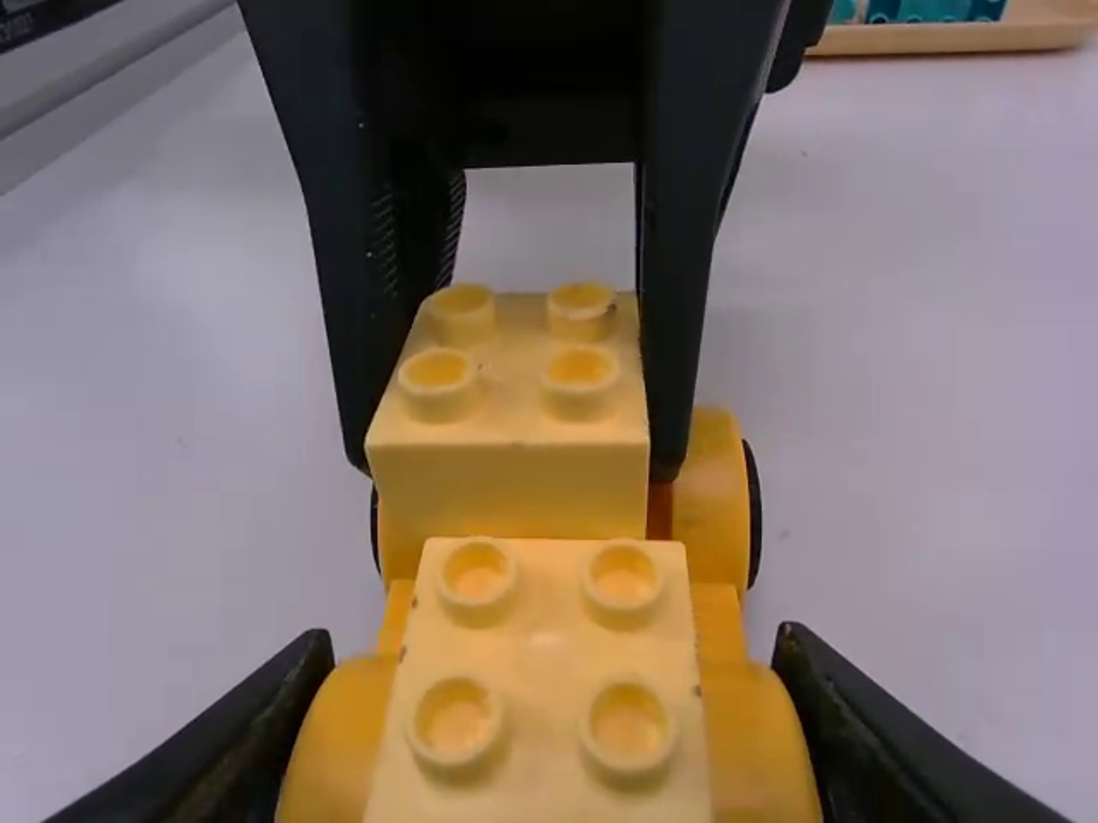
Question: To drop the black wheel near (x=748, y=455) out of the shot soonest, which way should the camera pan, right or left?
Answer: left

Question: Suppose the photo fades out column by column, beginning on the left. Is the black wheel gone before the middle of the picture?
Answer: no

